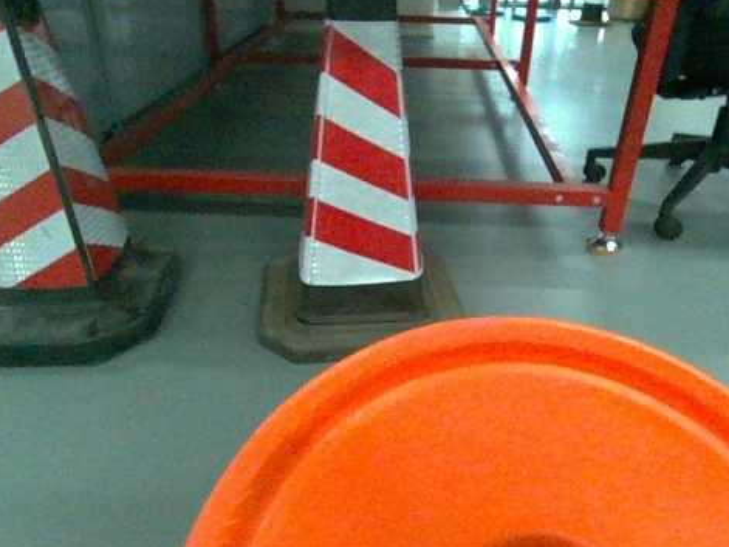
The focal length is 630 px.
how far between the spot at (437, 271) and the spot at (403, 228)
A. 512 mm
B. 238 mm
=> B
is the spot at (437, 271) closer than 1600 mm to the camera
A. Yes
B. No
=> A
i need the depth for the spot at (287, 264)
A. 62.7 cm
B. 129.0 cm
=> B
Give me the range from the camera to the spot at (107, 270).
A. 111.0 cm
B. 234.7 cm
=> A
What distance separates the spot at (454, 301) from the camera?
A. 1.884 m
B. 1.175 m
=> B
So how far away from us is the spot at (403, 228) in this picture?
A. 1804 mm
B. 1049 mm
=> B
